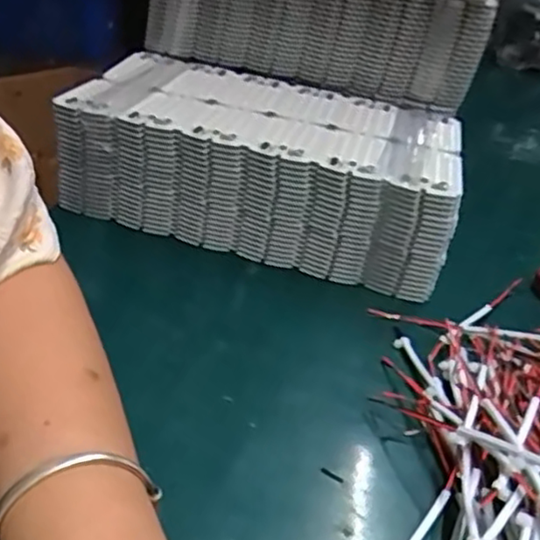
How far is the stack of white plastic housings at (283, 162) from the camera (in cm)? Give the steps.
Endpoints: (54, 121), (459, 214)
Physical size ~ 34.6 cm
Apparent size = sqrt((459 - 54)**2 + (214 - 121)**2) = 416 px
Focal length ~ 660 px
Distance = focal length * physical size / apparent size = 660 * 34.6 / 416 = 54.9 cm
